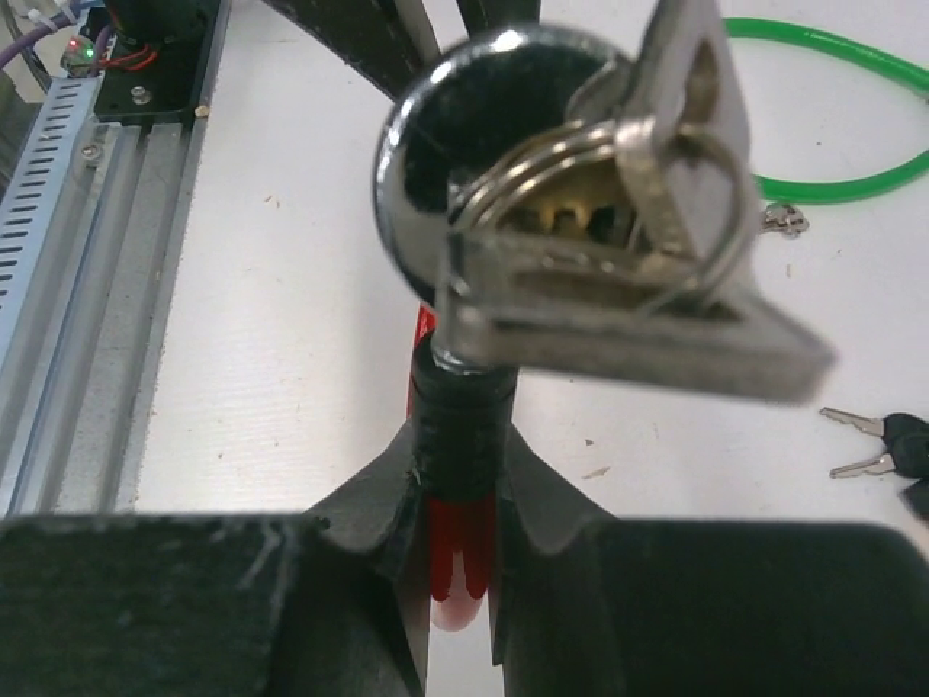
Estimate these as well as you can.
1. The small key at pixel (905,431) is to the right of the end effector, true?
a: No b: Yes
b
2. What's the forward offset of the small key at pixel (905,431) from the fingertips along the tool axis?
a: 136 millimeters b: 261 millimeters c: 71 millimeters
c
